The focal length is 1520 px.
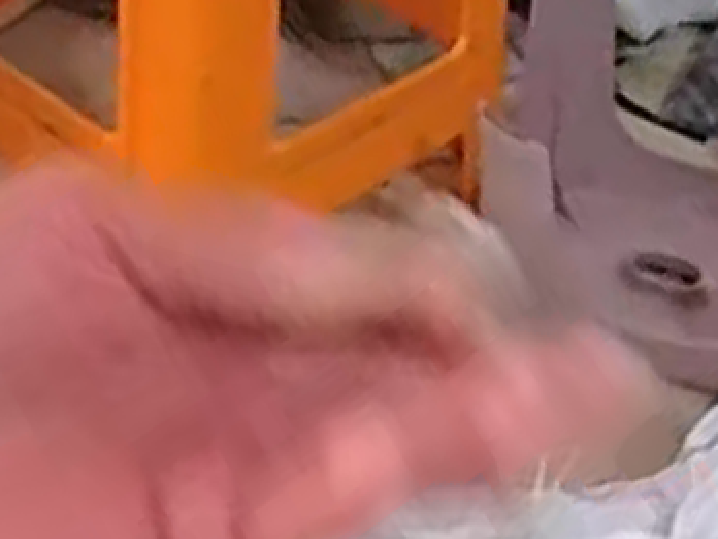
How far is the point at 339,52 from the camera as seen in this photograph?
52.47 inches

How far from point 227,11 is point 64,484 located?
30.33 inches

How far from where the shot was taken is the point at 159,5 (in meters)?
0.945

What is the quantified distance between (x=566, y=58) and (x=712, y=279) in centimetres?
20.3

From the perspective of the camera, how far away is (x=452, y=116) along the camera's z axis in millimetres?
1118

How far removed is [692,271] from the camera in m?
1.130

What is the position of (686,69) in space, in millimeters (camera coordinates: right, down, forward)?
(295, -181, 1373)

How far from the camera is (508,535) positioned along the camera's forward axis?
0.824 m

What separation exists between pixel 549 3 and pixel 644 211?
18.7 cm

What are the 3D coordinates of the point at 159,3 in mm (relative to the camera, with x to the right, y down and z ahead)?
(-125, -167, 946)

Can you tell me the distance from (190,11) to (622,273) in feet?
1.353

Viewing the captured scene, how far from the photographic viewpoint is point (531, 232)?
1.052 metres

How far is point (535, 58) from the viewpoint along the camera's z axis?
116.2 centimetres

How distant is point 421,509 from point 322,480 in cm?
58.9

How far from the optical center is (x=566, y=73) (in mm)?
1183

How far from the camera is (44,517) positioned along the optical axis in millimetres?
216

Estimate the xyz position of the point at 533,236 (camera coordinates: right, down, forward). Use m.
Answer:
(0.121, -0.023, 1.054)

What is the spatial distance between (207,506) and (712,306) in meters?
0.972
